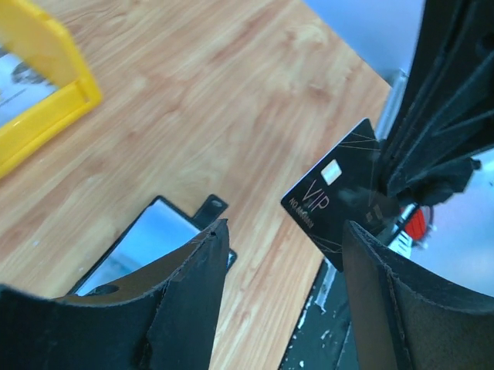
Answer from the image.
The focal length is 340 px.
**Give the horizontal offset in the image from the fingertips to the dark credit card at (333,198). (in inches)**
right: 0.9 in

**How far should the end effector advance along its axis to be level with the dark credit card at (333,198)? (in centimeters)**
1.3 cm

